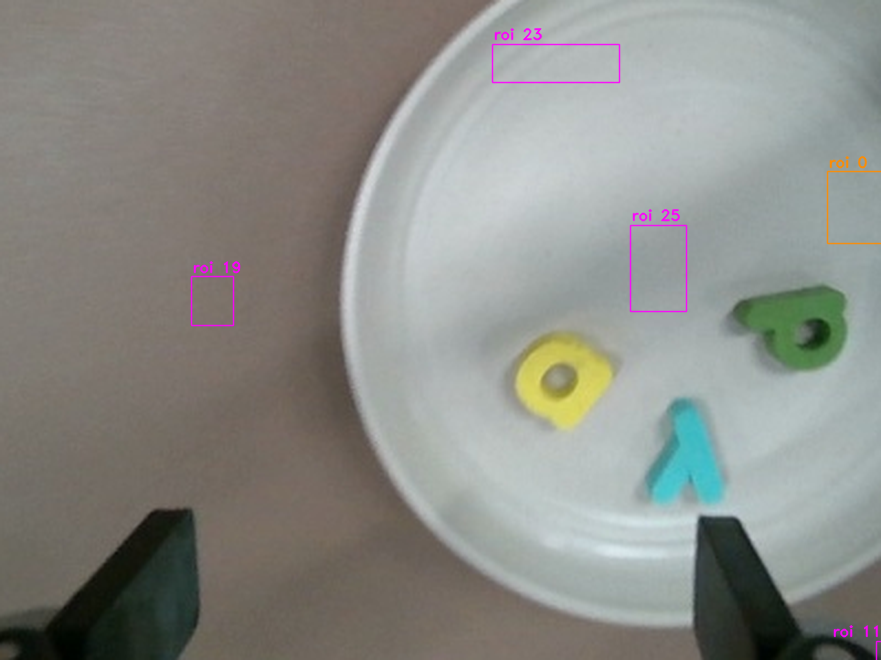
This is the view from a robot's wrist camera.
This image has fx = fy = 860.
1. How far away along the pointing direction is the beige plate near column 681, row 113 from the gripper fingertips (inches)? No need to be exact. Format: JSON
{"answer_in": 4}
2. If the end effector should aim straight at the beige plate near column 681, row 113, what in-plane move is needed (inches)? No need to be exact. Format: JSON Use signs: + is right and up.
{"right_in": 2, "up_in": 3}
